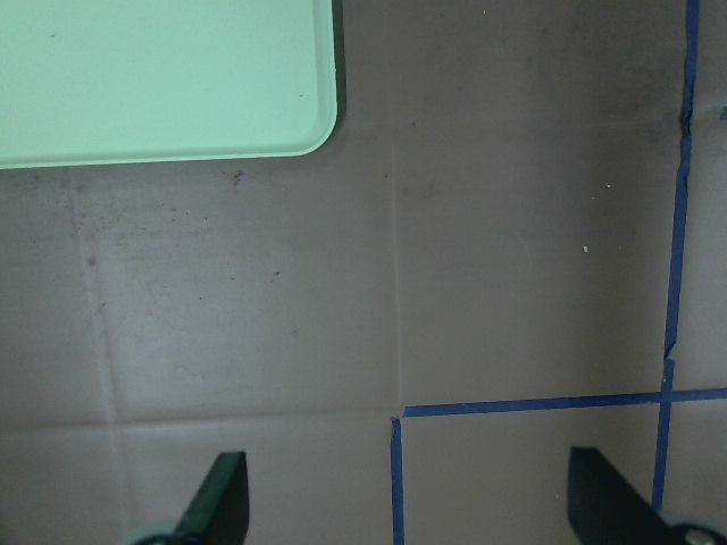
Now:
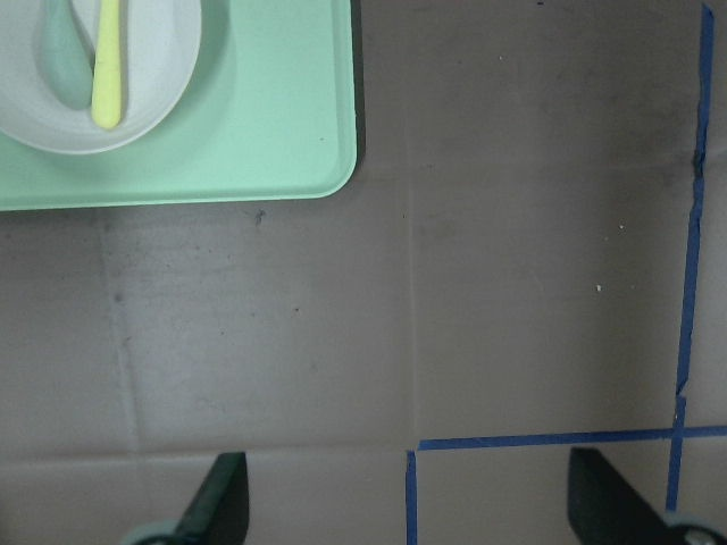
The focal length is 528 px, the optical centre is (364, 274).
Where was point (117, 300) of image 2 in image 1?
[91, 264]
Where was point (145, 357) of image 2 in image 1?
[122, 323]
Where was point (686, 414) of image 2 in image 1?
[675, 378]
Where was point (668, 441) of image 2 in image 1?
[657, 404]
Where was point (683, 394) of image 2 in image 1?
[671, 357]
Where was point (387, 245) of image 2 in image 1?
[370, 206]
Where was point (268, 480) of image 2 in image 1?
[250, 451]
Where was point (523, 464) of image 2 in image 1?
[509, 431]
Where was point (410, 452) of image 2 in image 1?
[395, 419]
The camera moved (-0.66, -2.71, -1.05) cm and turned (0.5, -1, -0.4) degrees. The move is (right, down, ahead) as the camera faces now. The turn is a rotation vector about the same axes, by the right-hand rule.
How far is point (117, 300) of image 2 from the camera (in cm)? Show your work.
Match in image 1: (91, 264)
Lens distortion: small
Without the rotation = (91, 264) rotated by (-0.5, 1, 0.4) degrees = (103, 267)
Shift in y = 267 - 300 = -33 px
Pixels from centre = 267 - 274 = -7 px
Depth = (focal length · move down - pixels from centre · move ahead) / shift = (528 · (-2.71) - (-7) · (-1.05)) / (-33) = (-1430.88 - 7.35) / (-33) = -1438.23 / (-33) = 43.6 cm
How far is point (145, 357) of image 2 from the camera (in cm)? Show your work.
Match in image 1: (122, 323)
Lens distortion: small
Without the rotation = (122, 323) rotated by (-0.5, 1, 0.4) degrees = (133, 326)
Shift in y = 326 - 357 = -31 px
Pixels from centre = 326 - 274 = 52 px
Depth = (focal length · move down - pixels from centre · move ahead) / shift = (528 · (-2.71) - 52 · (-1.05)) / (-31) = (-1430.88 - (-54.6)) / (-31) = -1376.28 / (-31) = 44.4 cm
